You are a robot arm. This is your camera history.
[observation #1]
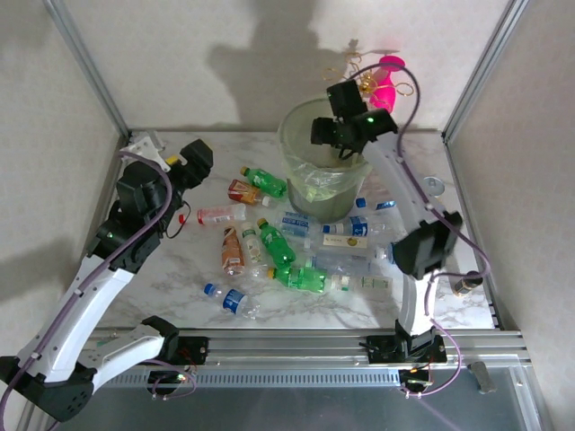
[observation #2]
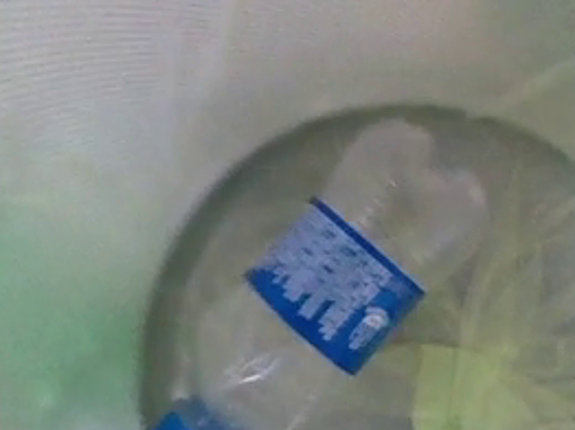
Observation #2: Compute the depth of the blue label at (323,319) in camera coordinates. 30.6 cm
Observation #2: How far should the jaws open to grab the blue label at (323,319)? 5.2 cm
